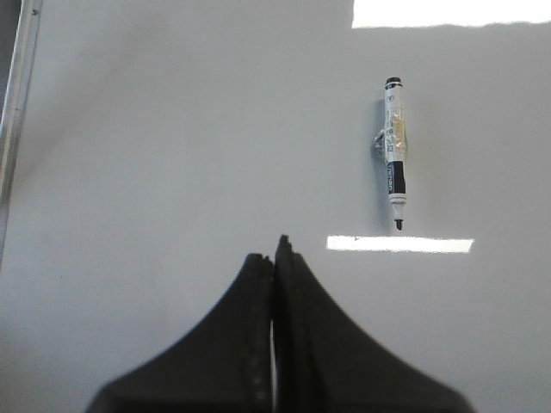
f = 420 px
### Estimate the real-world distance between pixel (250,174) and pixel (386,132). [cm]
13.0 cm

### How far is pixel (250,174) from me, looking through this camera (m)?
0.394 m

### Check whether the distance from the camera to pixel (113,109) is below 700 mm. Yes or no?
Yes

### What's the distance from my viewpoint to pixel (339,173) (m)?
0.391 m

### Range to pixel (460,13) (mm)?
423 mm

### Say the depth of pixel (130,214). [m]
0.390 m

